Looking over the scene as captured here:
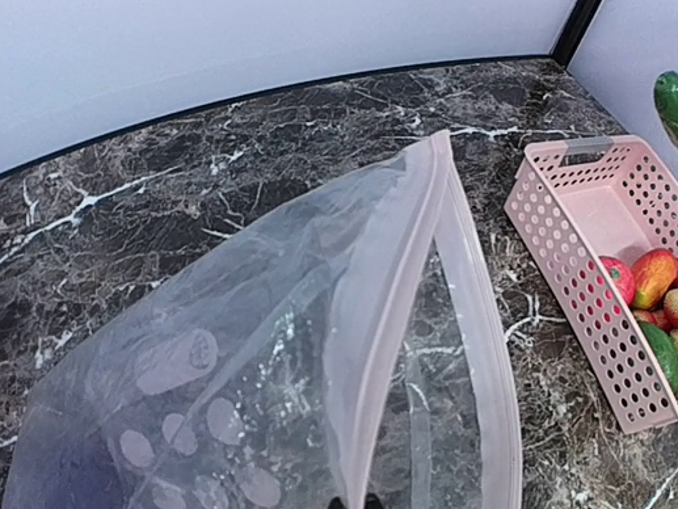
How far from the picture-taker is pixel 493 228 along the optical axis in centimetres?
44.8

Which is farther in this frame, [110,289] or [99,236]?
[99,236]

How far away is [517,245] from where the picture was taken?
0.439 meters

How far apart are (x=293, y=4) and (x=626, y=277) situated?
0.458m

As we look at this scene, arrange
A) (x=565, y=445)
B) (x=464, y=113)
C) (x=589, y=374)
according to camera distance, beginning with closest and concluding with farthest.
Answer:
1. (x=565, y=445)
2. (x=589, y=374)
3. (x=464, y=113)

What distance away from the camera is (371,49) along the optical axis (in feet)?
1.883

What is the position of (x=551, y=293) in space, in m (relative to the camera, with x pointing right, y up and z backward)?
(0.211, -0.037, -0.412)

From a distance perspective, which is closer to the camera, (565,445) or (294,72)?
(565,445)

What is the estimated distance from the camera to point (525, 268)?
425mm

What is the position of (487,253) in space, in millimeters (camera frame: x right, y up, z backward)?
(147, 1, -431)

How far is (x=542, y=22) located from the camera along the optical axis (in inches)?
25.86

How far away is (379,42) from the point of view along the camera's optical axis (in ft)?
1.869

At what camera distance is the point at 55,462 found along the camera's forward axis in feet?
0.878

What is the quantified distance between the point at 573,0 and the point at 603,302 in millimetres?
603

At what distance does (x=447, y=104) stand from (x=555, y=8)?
335 millimetres

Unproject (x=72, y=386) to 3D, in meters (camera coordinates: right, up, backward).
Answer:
(-0.211, -0.102, -0.303)

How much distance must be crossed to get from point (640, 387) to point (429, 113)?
39.3 cm

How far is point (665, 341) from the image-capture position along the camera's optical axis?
1.022ft

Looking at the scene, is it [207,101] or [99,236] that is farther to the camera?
[207,101]

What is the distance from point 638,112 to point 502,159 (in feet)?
1.196

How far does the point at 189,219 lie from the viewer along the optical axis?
1.344 ft

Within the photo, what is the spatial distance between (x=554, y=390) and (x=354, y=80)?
1.424 ft

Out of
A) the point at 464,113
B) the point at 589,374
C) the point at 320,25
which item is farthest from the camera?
the point at 464,113
